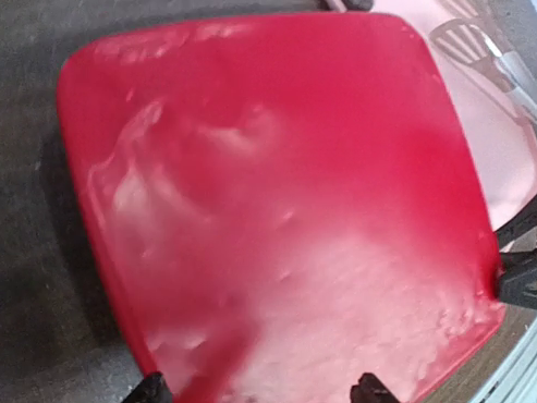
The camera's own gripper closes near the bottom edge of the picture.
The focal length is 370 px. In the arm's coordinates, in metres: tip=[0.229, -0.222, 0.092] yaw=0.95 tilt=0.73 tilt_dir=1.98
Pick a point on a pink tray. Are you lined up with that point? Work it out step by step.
Pink tray: pixel (505, 153)
Where the gripper would land if lowered vertically: (235, 374)
Gap right in the picture ≈ 0.313 m
Gap up in the picture ≈ 0.143 m
Picture right, in the arm's axes = (cos(yaw), sin(yaw)) = (cos(0.95), sin(0.95)) = (0.582, 0.813)
Picture up, in the arm's axes = (-sin(yaw), cos(yaw)) = (-0.813, 0.582)
Move = gap right * picture right + gap up * picture up = 0.313 * (0.582, 0.813) + 0.143 * (-0.813, 0.582) = (0.066, 0.338) m
Target = tip + move = (0.229, -0.222) + (0.066, 0.338) = (0.295, 0.116) m
Length of the move = sqrt(0.066^2 + 0.338^2) = 0.344 m
Lined up (within 0.02 m)? 0.344 >= 0.02, so no
